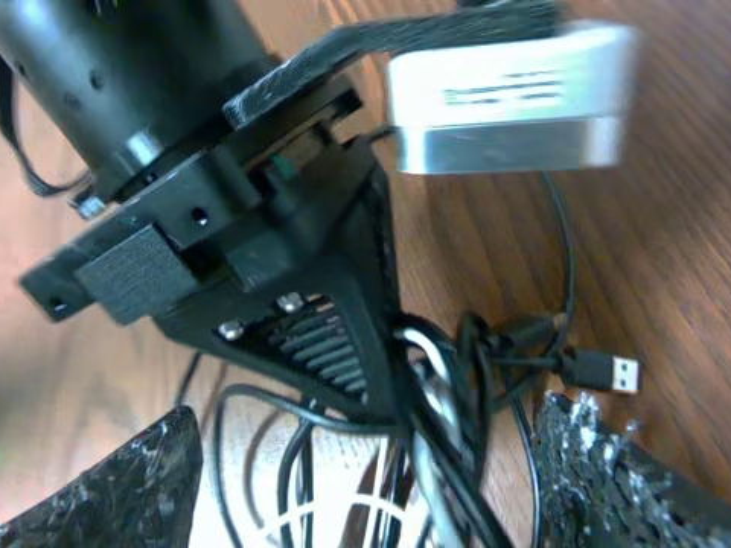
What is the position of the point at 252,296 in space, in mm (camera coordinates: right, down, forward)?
(-28, 5, 122)

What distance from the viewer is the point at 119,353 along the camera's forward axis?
29.4 cm

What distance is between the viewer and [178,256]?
0.093 m

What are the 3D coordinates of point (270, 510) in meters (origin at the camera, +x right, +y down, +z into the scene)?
(-0.043, 0.106, 0.221)

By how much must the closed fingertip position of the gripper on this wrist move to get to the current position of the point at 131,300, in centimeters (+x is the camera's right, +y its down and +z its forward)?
(-4.6, -2.9, 0.5)

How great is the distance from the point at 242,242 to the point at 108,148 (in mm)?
42

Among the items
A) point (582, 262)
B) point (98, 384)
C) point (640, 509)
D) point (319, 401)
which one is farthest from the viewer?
point (98, 384)

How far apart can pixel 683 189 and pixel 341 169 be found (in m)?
0.165

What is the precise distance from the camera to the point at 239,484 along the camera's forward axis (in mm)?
231

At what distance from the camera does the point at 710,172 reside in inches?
8.22

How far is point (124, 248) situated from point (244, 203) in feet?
0.084

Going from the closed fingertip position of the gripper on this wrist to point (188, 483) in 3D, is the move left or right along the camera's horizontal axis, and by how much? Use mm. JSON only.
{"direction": "left", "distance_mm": 29}

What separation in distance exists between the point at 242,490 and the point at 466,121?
0.204 meters

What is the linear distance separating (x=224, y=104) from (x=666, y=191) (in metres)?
0.190

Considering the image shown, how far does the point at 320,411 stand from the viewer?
165 mm

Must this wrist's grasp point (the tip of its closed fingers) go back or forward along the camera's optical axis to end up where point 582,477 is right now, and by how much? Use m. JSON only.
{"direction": "back", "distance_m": 0.020}

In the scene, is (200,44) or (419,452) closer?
(200,44)

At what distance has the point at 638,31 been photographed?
250 mm

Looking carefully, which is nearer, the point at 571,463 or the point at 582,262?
the point at 571,463

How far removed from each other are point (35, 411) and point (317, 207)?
294 mm

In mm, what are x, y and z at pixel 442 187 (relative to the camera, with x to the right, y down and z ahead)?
(40, -44, 256)

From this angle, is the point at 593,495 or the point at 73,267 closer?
the point at 593,495

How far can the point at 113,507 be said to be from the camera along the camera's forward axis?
0.063 m

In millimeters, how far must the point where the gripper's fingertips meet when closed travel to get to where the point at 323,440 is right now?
137

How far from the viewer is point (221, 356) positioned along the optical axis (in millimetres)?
142

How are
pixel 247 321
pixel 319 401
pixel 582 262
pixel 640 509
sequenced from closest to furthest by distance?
1. pixel 640 509
2. pixel 247 321
3. pixel 319 401
4. pixel 582 262

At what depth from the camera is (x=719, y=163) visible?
0.209 metres
